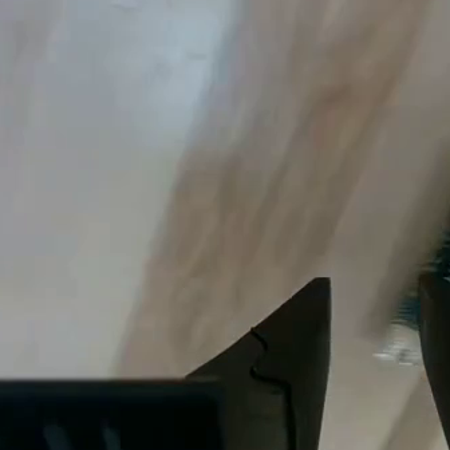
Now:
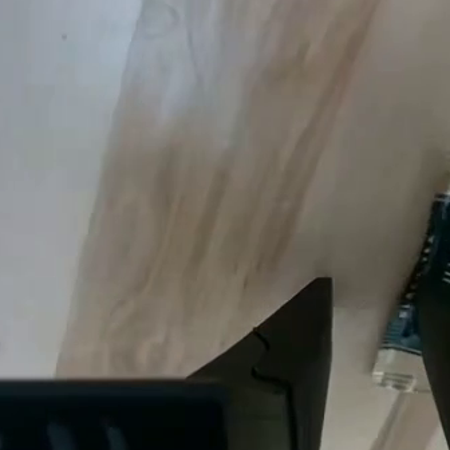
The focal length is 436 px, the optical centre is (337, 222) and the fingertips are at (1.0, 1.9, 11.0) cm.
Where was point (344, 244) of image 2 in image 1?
[378, 233]
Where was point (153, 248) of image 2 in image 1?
[213, 242]
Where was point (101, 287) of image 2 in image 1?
[165, 276]
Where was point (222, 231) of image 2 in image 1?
[274, 227]
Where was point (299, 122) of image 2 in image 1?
[346, 136]
